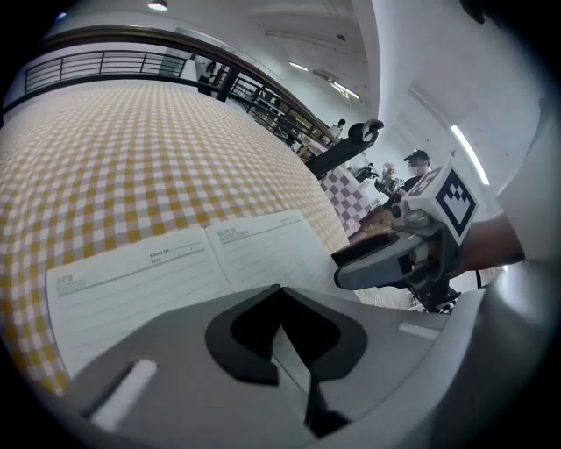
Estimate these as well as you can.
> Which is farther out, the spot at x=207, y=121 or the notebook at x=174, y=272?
spot at x=207, y=121
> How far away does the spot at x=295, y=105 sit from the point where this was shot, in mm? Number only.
1054
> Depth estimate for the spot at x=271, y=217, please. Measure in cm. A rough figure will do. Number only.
18
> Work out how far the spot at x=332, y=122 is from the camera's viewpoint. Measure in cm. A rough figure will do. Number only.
496
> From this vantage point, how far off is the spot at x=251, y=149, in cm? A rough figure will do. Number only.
27
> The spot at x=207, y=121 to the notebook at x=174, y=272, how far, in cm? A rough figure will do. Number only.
33
